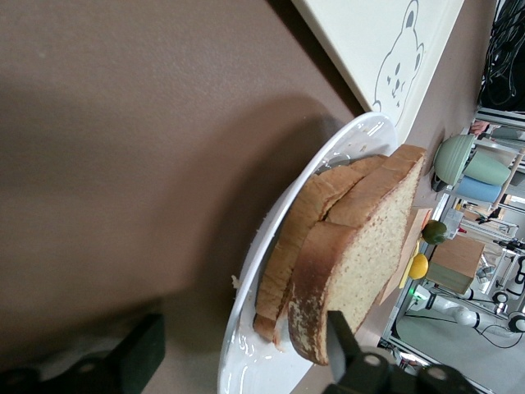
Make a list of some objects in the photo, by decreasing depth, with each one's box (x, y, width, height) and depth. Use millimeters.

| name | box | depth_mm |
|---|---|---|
| yellow lemon | [409, 253, 19, 26] | 1009 |
| blue cup | [454, 176, 48, 27] | 995 |
| green avocado | [422, 220, 25, 25] | 910 |
| wooden cutting board | [376, 207, 56, 98] | 727 |
| green bowl | [433, 135, 43, 51] | 694 |
| white bear cutting board | [292, 0, 171, 144] | 254 |
| white plate | [217, 112, 181, 282] | 214 |
| bread slice | [253, 155, 133, 186] | 161 |
| bread slice | [288, 145, 136, 219] | 156 |

